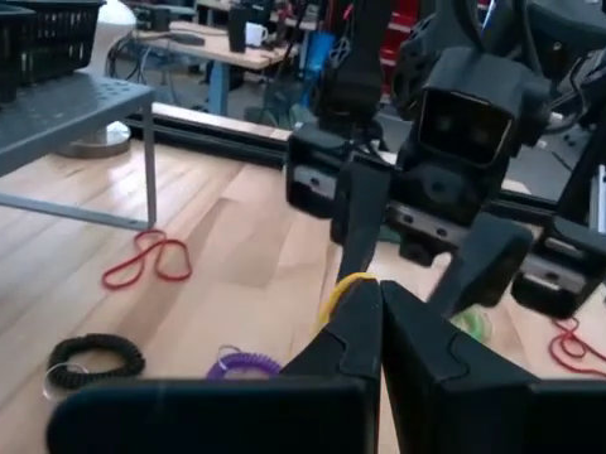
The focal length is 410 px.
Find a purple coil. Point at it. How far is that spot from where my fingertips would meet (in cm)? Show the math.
Where the fingertips would meet: pixel (380, 302), depth ≈ 11.0 cm
Purple coil: pixel (236, 361), depth ≈ 27.8 cm
Forward = object depth − fingertip depth = 27.8 − 11.0 = 16.8 cm
Right of the fingertips ≈ -8.2 cm
Down from the fingertips ≈ 7.0 cm
Straight-line distance = √(forward² + right² + down²) = √(16.8² + (-8.2)² + 7.0²) = 20.0 cm
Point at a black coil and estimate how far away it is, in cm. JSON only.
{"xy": [68, 380], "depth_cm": 23.8}
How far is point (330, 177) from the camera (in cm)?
24.3
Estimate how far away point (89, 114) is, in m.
0.262
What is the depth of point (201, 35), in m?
1.831
